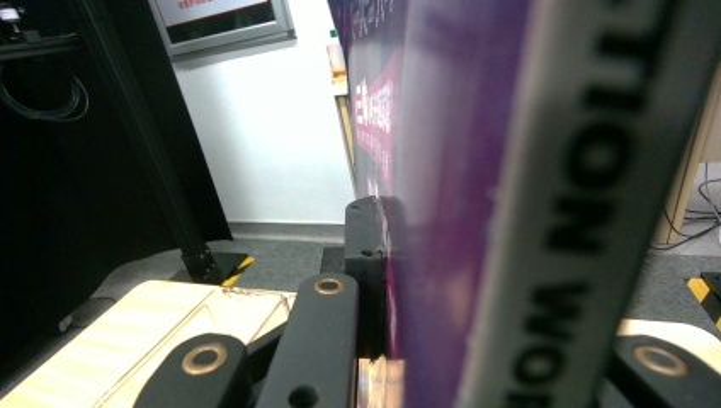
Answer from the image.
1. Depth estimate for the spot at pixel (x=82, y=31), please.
I'd say 128 centimetres.
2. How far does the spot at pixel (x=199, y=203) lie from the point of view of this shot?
Estimated at 174 centimetres.
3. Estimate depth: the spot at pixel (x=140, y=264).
Its depth is about 189 centimetres.
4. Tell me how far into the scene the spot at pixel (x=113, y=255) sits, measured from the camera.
I'd estimate 168 centimetres.
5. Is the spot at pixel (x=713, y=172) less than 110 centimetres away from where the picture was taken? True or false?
false
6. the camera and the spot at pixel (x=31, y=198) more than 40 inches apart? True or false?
true
